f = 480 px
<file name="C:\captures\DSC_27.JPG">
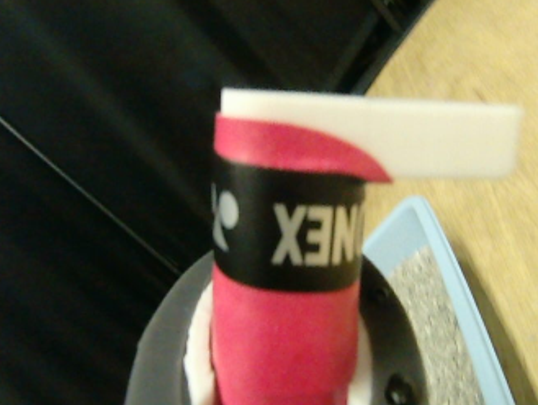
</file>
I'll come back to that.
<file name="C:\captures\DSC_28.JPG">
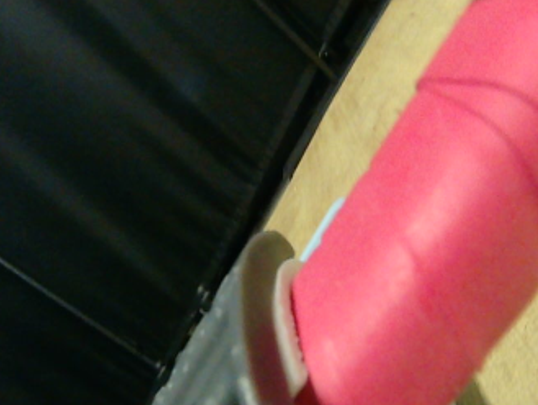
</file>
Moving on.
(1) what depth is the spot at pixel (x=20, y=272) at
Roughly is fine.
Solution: ~60 cm
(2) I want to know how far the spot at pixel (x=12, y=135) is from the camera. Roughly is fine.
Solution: ~58 cm
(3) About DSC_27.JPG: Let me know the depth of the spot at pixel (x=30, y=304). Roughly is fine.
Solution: ~63 cm
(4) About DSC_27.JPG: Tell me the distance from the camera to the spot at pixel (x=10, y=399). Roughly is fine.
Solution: ~64 cm
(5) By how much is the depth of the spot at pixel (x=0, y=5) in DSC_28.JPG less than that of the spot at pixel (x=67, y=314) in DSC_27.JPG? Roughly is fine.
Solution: 9 cm
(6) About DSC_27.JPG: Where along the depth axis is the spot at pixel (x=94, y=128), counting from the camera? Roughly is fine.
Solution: ~60 cm
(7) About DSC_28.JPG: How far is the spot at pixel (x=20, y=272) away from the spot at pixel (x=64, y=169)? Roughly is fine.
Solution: ~14 cm
